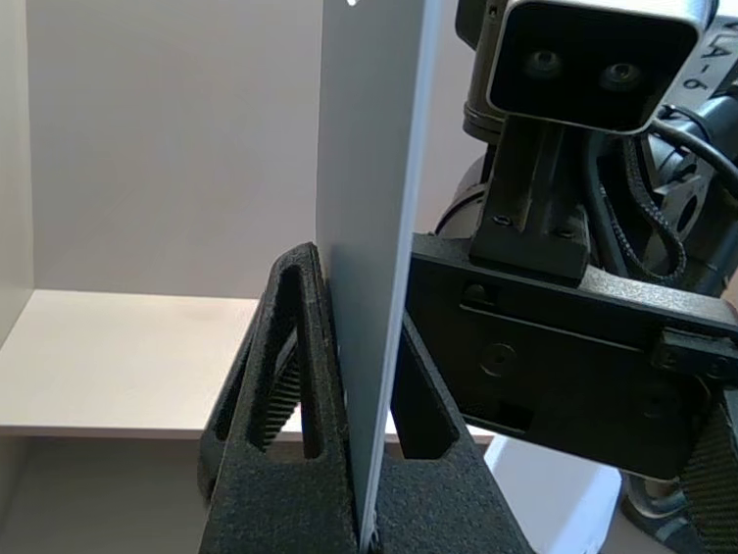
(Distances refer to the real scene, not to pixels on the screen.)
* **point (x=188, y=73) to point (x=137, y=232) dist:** 32.2 centimeters
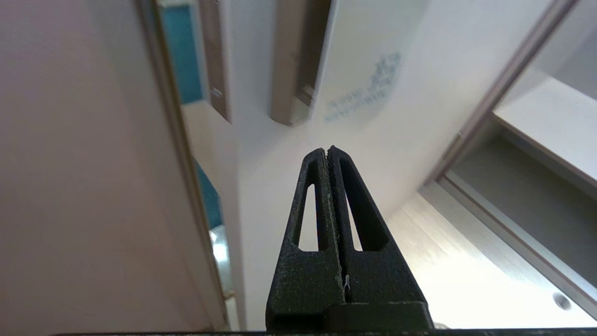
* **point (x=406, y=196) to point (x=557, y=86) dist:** 72.0 centimeters
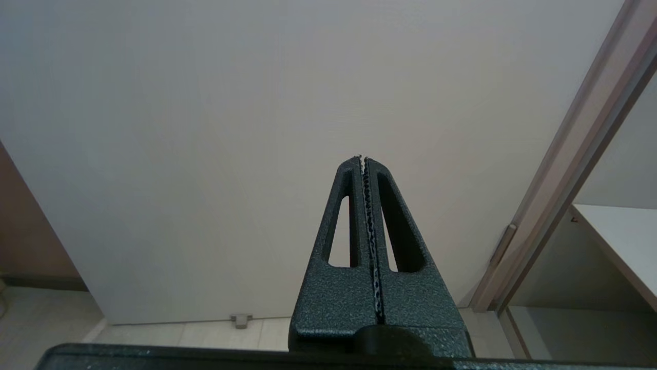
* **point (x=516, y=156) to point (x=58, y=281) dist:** 114.1 centimeters
